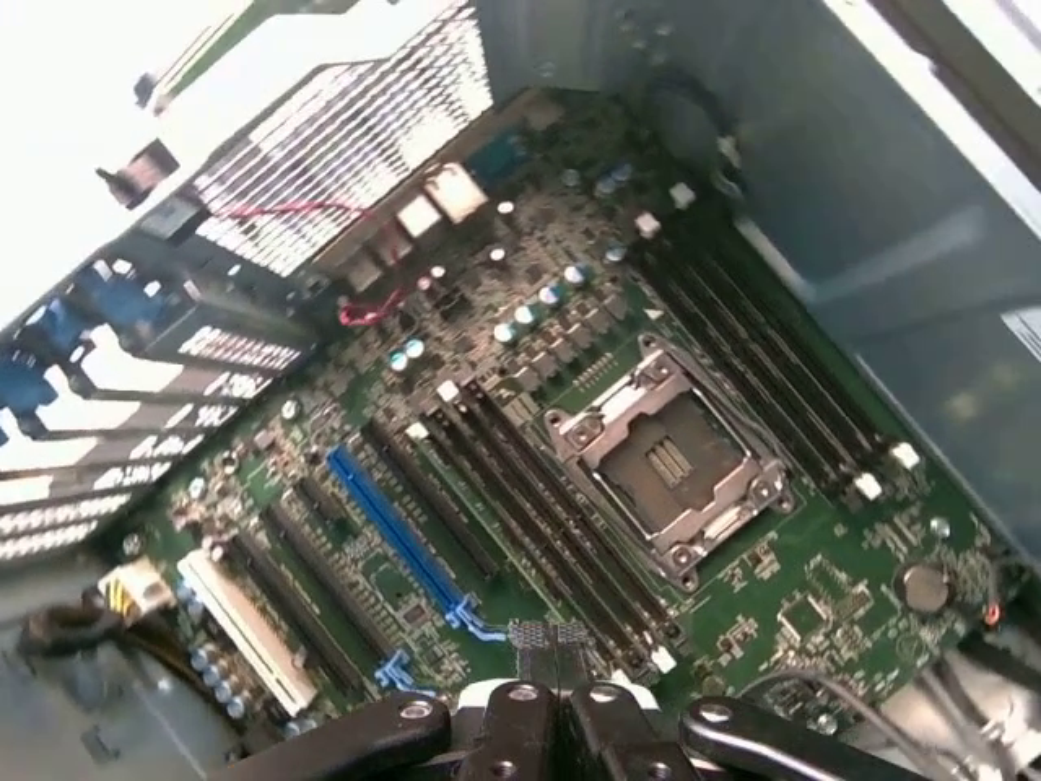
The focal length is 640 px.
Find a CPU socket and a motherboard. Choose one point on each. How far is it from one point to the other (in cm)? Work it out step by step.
CPU socket: pixel (667, 454), depth: about 29.3 cm
Motherboard: pixel (591, 459), depth: about 28.7 cm
Difference in the image plane: about 3.6 cm
Depth difference = 29.3 - 28.7 = 0.6 cm
Straight-line distance = sqrt(difference in the image plane^2 + depth difference^2) = sqrt(3.6^2 + 0.6^2) = 3.6 cm
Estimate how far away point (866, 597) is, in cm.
28.6
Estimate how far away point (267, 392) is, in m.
0.31
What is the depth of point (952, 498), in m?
0.29
